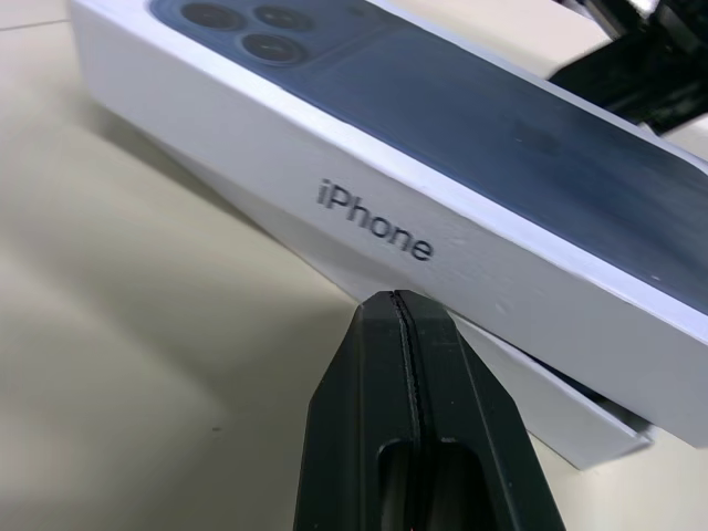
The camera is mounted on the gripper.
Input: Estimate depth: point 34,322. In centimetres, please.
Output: 9.7
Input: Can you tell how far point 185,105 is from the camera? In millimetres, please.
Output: 102
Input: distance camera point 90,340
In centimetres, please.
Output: 9.8
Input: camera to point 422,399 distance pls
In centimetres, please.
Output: 6.2
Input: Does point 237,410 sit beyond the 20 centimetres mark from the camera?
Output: Nope
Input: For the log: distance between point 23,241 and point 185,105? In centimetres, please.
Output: 5.5
